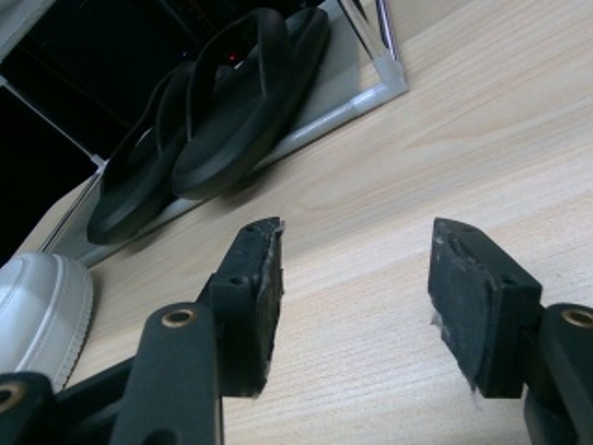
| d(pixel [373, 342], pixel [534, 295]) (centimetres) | 8 |
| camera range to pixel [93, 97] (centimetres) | 164 |
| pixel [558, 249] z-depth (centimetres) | 12 |
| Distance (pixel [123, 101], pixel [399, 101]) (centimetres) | 172 |
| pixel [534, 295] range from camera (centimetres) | 7 |
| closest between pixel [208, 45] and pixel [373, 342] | pixel [373, 342] |
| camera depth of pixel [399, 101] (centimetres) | 23 |
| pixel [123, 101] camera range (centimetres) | 171 |
